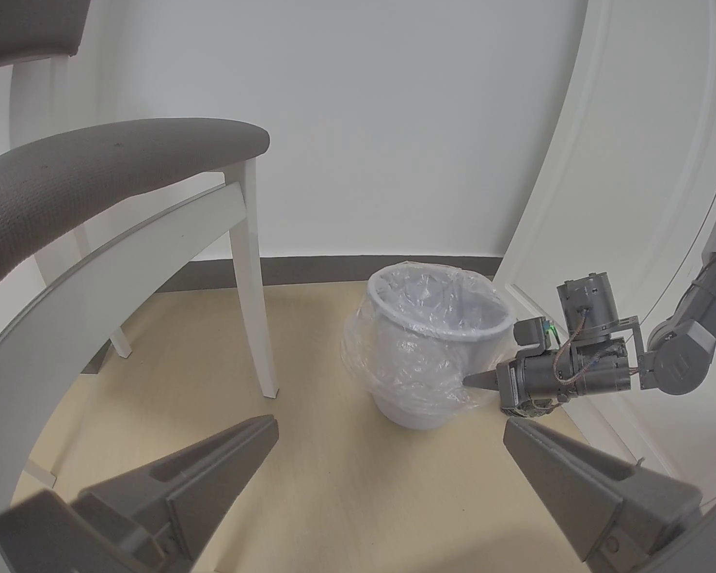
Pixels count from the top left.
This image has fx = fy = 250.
Prompt: The surface at (525, 393) and the surface at (190, 414): which is further from the camera?
Response: Comparing how far the surface at (525, 393) and the surface at (190, 414) are from the camera, the farther is the surface at (190, 414).

Prompt: The surface at (541, 90) and the surface at (589, 415): which is further from the camera?
Response: Comparing how far the surface at (541, 90) and the surface at (589, 415) are from the camera, the farther is the surface at (541, 90).

Prompt: The surface at (436, 216) and the surface at (253, 81): which is further from the camera?
Response: Comparing how far the surface at (436, 216) and the surface at (253, 81) are from the camera, the farther is the surface at (436, 216).

Prompt: distance from camera to the surface at (360, 81)?
Response: The surface at (360, 81) lies at roughly 489 millimetres from the camera.

